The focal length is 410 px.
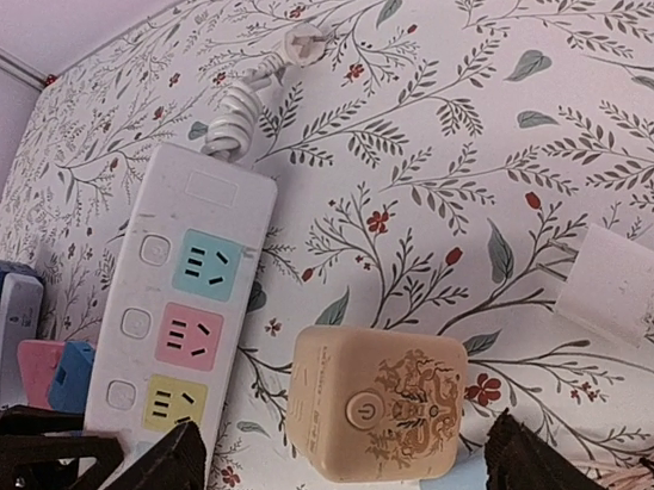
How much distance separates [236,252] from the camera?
22.7cm

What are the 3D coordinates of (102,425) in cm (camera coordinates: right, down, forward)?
(-12.5, 10.0, 18.7)

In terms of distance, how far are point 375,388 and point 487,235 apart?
104mm

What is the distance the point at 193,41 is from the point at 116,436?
37.6 centimetres

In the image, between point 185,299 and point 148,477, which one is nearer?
point 148,477

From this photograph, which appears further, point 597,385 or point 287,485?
point 287,485

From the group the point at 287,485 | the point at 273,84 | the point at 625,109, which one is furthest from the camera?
the point at 273,84

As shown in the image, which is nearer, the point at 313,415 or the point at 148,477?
the point at 148,477

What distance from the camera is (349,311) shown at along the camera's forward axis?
0.22 metres

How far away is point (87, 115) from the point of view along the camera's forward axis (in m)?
0.47

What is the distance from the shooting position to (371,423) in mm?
128

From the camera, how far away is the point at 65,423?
20.4cm

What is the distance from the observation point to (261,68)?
29.5cm

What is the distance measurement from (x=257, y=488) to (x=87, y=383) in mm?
140

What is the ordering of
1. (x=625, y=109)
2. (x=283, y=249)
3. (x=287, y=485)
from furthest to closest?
(x=283, y=249)
(x=287, y=485)
(x=625, y=109)

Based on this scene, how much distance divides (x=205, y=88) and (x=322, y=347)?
287 millimetres

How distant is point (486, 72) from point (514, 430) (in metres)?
0.21

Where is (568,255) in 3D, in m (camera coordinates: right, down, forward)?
(0.116, 0.006, 0.171)

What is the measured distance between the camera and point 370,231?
22.5cm

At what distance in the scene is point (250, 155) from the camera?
286mm

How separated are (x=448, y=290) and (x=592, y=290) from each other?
7.3 centimetres

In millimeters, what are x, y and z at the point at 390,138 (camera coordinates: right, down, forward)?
(38, -63, 235)

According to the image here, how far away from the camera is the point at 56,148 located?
49.1 cm
